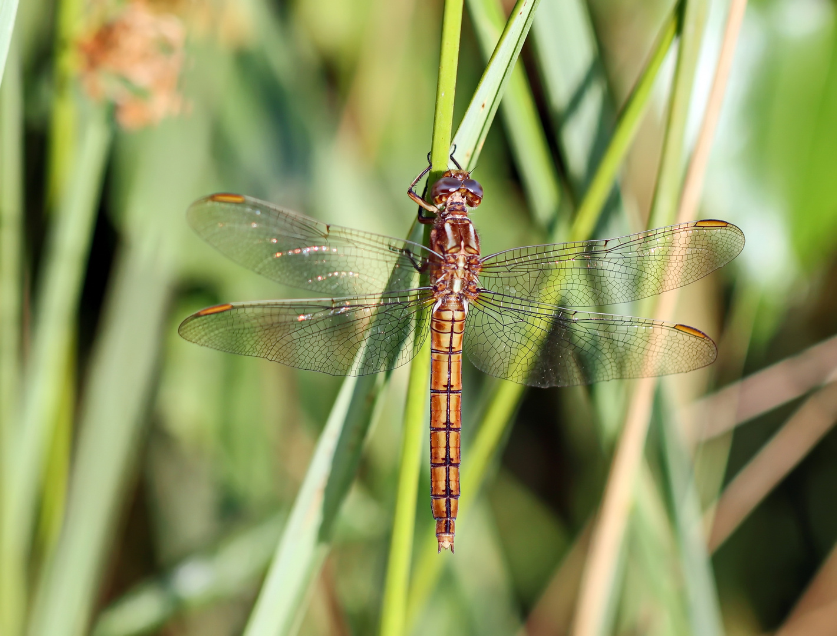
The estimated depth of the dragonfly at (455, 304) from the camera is 10.2 cm.
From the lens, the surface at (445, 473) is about 9.5 cm away.
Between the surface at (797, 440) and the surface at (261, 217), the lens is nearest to the surface at (261, 217).
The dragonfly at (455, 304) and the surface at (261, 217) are 2.5 cm apart.
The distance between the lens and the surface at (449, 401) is 10.1 cm.
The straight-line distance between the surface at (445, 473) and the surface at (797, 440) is 7.1 cm.
